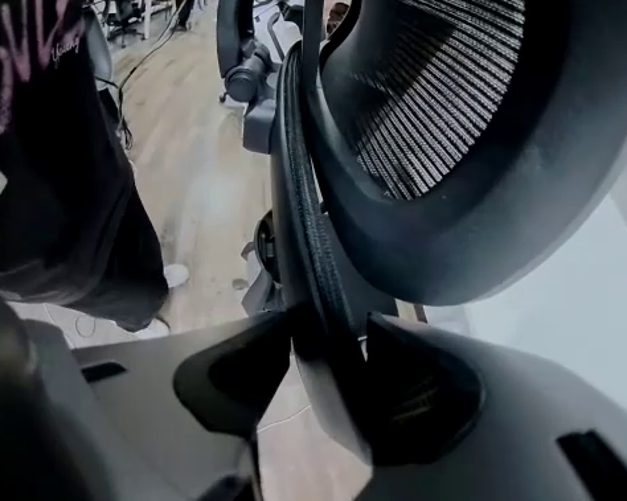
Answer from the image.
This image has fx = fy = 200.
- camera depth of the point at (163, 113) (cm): 117.6
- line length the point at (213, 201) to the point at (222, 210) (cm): 8.4
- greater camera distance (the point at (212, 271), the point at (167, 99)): point at (167, 99)
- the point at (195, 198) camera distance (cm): 107.6
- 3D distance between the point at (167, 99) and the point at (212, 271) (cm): 156.4
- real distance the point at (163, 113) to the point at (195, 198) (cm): 92.1
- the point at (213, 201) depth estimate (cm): 111.5
